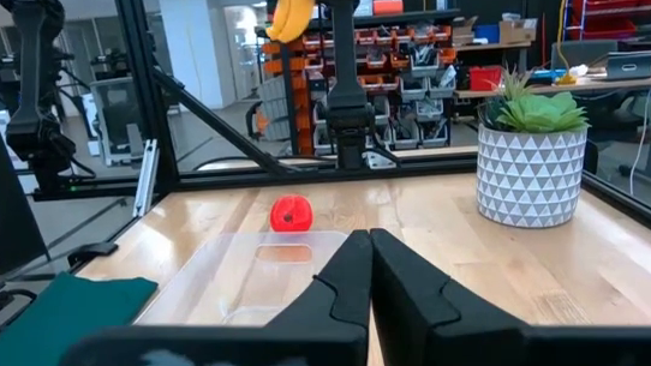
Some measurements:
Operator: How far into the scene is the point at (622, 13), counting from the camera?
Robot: Roughly 3602 millimeters
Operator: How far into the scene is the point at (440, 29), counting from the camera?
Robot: Roughly 2141 millimeters
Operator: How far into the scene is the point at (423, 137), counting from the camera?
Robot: Roughly 2374 millimeters
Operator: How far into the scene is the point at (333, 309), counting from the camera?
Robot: Roughly 62 millimeters
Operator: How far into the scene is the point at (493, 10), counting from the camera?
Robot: Roughly 3838 millimeters
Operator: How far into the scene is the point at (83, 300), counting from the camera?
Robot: Roughly 409 millimeters
